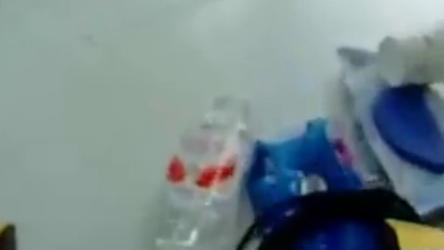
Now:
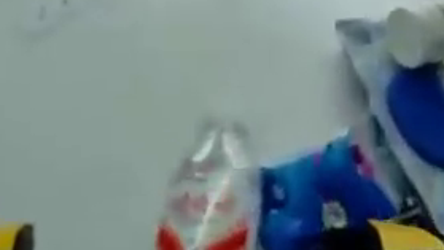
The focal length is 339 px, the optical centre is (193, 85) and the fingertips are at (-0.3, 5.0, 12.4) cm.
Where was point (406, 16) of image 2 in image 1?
[392, 43]
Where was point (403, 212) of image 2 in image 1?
[371, 185]
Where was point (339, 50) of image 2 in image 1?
[340, 72]
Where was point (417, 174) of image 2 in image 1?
[390, 163]
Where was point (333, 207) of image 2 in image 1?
[313, 178]
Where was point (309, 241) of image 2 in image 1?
[289, 201]
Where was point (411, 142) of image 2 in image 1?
[389, 142]
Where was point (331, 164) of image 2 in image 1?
[312, 144]
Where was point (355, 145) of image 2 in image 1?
[339, 138]
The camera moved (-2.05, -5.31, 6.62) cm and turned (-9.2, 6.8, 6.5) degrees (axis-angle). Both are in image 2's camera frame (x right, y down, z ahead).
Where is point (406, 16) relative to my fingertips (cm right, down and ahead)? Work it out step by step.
Match in image 1: (392, 43)
Lens distortion: too large to triangulate
Depth ~ 23.0 cm
Right of the camera ~ 17.1 cm
Down from the camera ~ -5.5 cm
Offset = (right, down, depth) - fingertips = (17.1, -5.5, 23.0) - (-0.3, 5.0, 12.4) = (17.4, -10.5, 10.6) cm
Would closing now pinch that exact spot? no
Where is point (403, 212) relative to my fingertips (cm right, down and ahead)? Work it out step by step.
Match in image 1: (371, 185)
Lens distortion: too large to triangulate
Depth ~ 16.4 cm
Right of the camera ~ 12.5 cm
Down from the camera ~ 7.6 cm
Offset = (right, down, depth) - fingertips = (12.5, 7.6, 16.4) - (-0.3, 5.0, 12.4) = (12.8, 2.6, 4.0) cm
Would closing now pinch that exact spot? no
